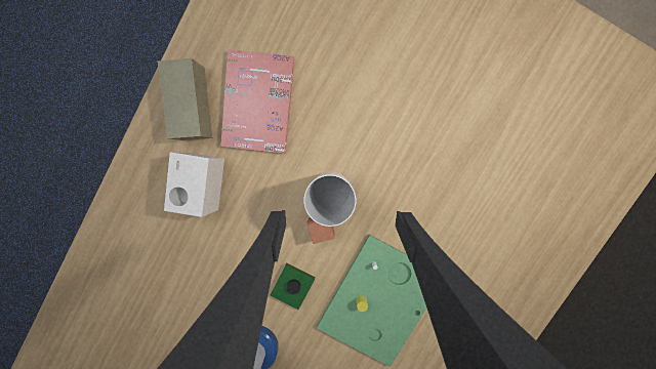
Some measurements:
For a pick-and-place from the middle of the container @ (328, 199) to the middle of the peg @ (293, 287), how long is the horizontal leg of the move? approx. 19.4 cm
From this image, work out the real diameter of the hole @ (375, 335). approx. 2.6 cm
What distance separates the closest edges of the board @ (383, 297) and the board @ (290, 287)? approx. 4.8 cm
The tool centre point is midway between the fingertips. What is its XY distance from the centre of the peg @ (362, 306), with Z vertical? approx. 23.6 cm
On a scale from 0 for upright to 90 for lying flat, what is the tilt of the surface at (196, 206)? approx. 90 deg
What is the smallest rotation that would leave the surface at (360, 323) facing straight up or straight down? approx. 0 deg
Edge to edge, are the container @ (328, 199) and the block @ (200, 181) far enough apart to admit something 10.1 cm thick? yes
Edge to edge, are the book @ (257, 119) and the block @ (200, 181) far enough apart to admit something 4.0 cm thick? no
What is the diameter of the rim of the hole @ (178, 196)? approx. 3.2 cm
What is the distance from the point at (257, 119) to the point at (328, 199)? approx. 19.4 cm
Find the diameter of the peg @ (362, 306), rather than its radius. approx. 2.0 cm
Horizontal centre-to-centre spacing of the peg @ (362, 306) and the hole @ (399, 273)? approx. 8.9 cm
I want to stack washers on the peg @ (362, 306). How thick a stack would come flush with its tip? approx. 2.1 cm
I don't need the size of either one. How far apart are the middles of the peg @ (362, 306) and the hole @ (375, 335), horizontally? approx. 7.5 cm
